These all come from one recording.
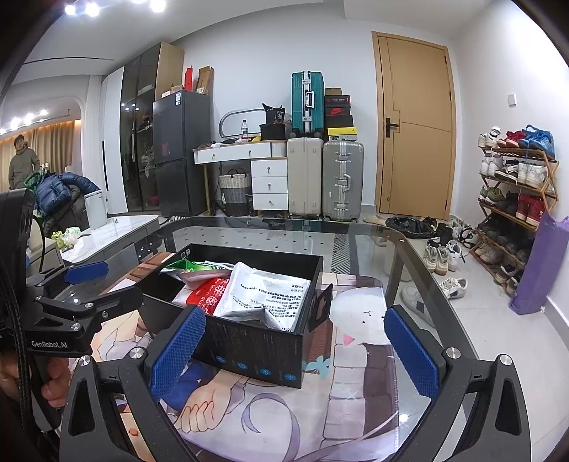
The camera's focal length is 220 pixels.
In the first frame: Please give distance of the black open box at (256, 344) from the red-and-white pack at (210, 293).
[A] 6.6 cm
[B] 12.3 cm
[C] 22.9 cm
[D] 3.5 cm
A
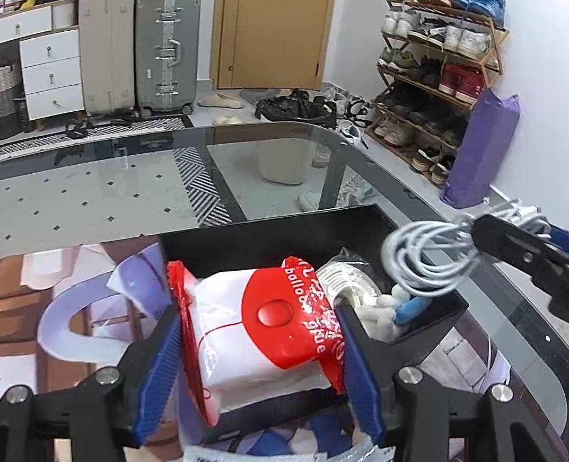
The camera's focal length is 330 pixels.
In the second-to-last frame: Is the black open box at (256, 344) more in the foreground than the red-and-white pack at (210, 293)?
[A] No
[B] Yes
B
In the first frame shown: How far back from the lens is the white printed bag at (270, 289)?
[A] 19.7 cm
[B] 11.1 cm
A
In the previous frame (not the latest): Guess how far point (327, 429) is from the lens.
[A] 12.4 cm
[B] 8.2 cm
A
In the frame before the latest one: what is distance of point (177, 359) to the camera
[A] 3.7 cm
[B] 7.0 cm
B
